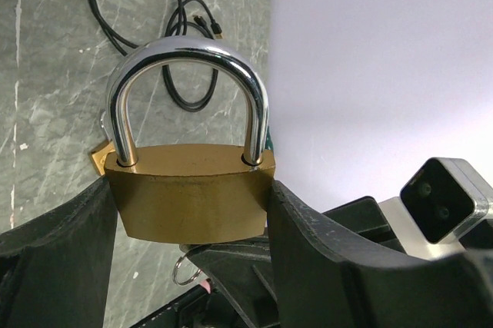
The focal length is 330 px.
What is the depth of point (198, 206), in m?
0.123
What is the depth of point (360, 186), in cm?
75.7
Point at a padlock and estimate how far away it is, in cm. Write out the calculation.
Location: (191, 187)
Endpoints: (112, 140), (265, 140)
Size in the image = 265 - 112 = 153 px
Real size ~ 5.3 cm
Depth = focal length * real size / size in the image = 330 * 5.3 / 153 = 11.4 cm
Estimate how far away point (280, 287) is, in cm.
11.8
